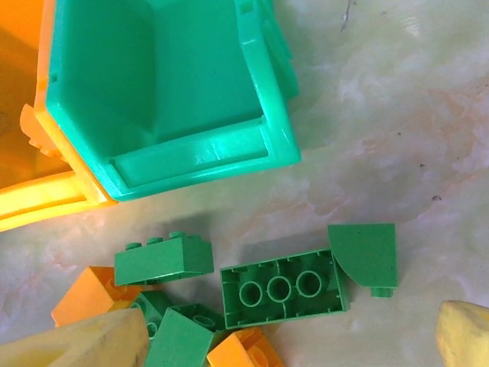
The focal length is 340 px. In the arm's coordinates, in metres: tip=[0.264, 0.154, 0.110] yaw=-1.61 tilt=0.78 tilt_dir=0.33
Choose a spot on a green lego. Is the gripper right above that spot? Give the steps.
Green lego: at (363, 249)
Where the gripper would land: (348, 305)
Offset right in the image: about 0.012 m
Offset up in the image: about 0.025 m
Image right, in the arm's axes = (cos(yaw), sin(yaw)) = (cos(-1.61), sin(-1.61)) = (-0.039, -0.999)
Image up, in the arm's axes = (-sin(yaw), cos(yaw)) = (0.999, -0.039)
Move = offset right * image right + offset up * image up = 0.012 * (-0.039, -0.999) + 0.025 * (0.999, -0.039) = (0.025, -0.013) m
New position = tip + move = (0.264, 0.154) + (0.025, -0.013) = (0.289, 0.141) m
Length of the move = sqrt(0.025^2 + (-0.013)^2) = 0.028 m
Lined up (within 0.02 m)? 0.028 >= 0.02, so no
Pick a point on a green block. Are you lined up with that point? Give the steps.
Green block: at (181, 257)
Where the gripper would land: (348, 305)
Offset right in the image: about -0.086 m
Offset up in the image: about 0.027 m
Image right, in the arm's axes = (cos(yaw), sin(yaw)) = (cos(-1.61), sin(-1.61)) = (-0.039, -0.999)
Image up, in the arm's axes = (-sin(yaw), cos(yaw)) = (0.999, -0.039)
Move = offset right * image right + offset up * image up = -0.086 * (-0.039, -0.999) + 0.027 * (0.999, -0.039) = (0.030, 0.085) m
New position = tip + move = (0.264, 0.154) + (0.030, 0.085) = (0.294, 0.239) m
Length of the move = sqrt(0.030^2 + 0.085^2) = 0.090 m
Lined up (within 0.02 m)? 0.090 >= 0.02, so no
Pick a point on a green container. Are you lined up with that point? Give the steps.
Green container: at (173, 81)
Where the gripper would land: (348, 305)
Offset right in the image: about -0.120 m
Offset up in the image: about 0.159 m
Image right, in the arm's axes = (cos(yaw), sin(yaw)) = (cos(-1.61), sin(-1.61)) = (-0.039, -0.999)
Image up, in the arm's axes = (-sin(yaw), cos(yaw)) = (0.999, -0.039)
Move = offset right * image right + offset up * image up = -0.120 * (-0.039, -0.999) + 0.159 * (0.999, -0.039) = (0.164, 0.114) m
New position = tip + move = (0.264, 0.154) + (0.164, 0.114) = (0.428, 0.268) m
Length of the move = sqrt(0.164^2 + 0.114^2) = 0.200 m
Lined up (within 0.02 m)? 0.200 >= 0.02, so no
